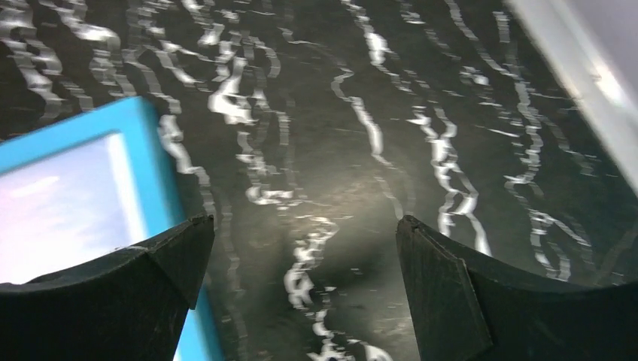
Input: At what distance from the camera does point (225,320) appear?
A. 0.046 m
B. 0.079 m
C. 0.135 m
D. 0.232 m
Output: D
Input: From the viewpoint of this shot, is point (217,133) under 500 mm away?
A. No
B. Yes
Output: B
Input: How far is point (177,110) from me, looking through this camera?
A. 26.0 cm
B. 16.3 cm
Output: A
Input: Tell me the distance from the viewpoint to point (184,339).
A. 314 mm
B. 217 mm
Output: B
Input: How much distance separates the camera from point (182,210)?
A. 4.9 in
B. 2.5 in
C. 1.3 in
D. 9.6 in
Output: D
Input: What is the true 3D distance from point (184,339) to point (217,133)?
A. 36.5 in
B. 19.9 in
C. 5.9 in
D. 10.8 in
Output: C
